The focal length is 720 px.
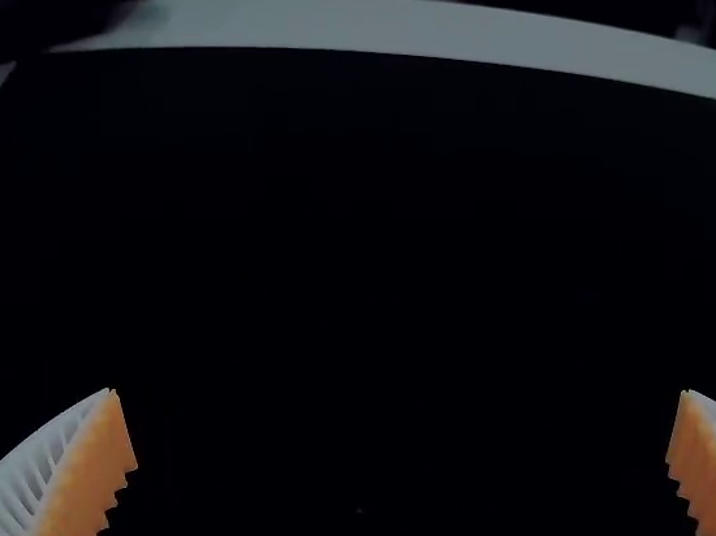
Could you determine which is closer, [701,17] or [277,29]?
[277,29]

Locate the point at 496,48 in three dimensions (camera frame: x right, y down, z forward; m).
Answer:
(0.168, -0.273, 0.838)

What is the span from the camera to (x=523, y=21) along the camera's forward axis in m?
0.95

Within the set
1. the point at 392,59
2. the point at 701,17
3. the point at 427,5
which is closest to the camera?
the point at 392,59

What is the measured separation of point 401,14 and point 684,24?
126.46 inches

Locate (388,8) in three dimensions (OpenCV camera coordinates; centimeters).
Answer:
(3.7, -35.2, 91.2)

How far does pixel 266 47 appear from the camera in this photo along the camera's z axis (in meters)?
0.72

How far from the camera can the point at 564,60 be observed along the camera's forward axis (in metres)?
0.84

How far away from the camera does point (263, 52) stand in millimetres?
710

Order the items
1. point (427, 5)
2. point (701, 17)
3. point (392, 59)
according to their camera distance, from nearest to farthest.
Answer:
point (392, 59) → point (427, 5) → point (701, 17)

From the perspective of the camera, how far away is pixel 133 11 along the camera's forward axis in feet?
2.76

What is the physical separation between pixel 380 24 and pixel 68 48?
1.289 ft

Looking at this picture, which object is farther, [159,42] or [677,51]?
[677,51]

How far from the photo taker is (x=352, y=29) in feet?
2.72

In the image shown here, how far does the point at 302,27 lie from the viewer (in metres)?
0.82

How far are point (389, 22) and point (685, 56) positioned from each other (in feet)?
1.60

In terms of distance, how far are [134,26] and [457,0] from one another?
2838 mm

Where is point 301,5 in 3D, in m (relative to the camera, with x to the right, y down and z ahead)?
(-0.080, -0.348, 0.890)

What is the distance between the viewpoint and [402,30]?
847mm

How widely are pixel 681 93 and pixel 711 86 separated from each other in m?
0.13

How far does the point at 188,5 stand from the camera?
86.5 centimetres

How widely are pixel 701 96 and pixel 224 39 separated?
0.60 metres

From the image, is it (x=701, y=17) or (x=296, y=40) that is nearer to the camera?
(x=296, y=40)
